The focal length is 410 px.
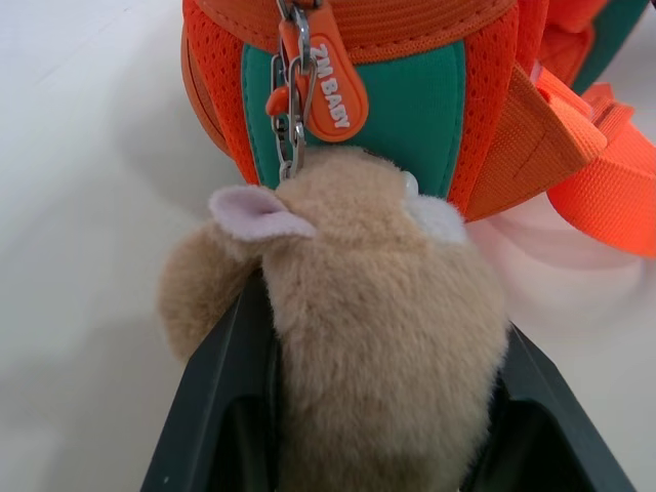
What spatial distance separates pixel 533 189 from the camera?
11.2cm

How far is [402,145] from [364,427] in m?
0.062

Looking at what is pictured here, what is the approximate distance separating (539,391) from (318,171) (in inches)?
2.20

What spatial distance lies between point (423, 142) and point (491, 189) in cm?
3.2

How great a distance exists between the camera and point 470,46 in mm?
81

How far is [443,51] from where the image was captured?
3.21 inches

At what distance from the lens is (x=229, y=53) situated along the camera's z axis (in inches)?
3.69

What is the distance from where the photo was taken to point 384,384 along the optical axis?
2.39 inches

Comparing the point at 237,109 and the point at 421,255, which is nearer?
the point at 421,255

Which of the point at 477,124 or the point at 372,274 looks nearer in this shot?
the point at 372,274

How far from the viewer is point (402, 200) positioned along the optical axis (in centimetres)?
7.6

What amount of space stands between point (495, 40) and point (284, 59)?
0.141 ft

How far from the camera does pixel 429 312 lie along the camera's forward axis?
6.4 centimetres

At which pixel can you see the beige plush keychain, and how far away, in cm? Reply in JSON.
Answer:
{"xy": [379, 339], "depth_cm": 6.2}

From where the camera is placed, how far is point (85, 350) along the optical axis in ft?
0.369

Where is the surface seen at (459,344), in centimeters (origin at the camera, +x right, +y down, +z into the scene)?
(2.1, 1.5, 6.3)

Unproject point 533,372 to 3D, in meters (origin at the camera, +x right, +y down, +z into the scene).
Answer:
(0.033, 0.020, 0.063)

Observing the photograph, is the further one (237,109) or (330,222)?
(237,109)
